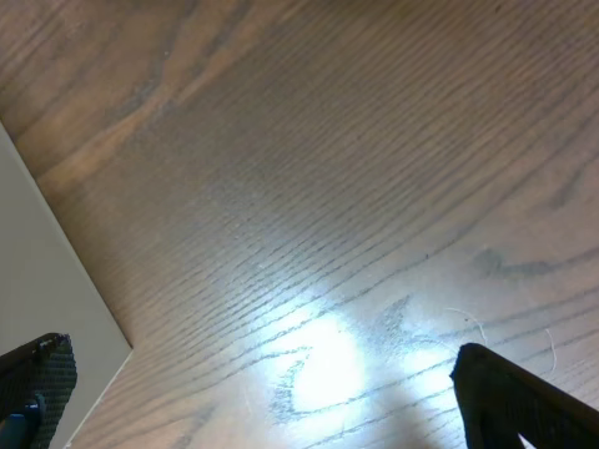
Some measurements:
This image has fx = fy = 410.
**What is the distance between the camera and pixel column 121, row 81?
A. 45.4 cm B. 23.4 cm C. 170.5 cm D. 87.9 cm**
B.

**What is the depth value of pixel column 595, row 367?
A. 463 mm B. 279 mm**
B.

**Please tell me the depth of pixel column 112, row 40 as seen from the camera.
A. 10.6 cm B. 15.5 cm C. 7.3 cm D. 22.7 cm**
D.

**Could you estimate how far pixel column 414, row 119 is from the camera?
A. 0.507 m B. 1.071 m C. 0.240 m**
C.

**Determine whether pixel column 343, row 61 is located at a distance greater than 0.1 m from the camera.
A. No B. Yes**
B.

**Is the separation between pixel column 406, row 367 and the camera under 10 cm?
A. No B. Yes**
A.

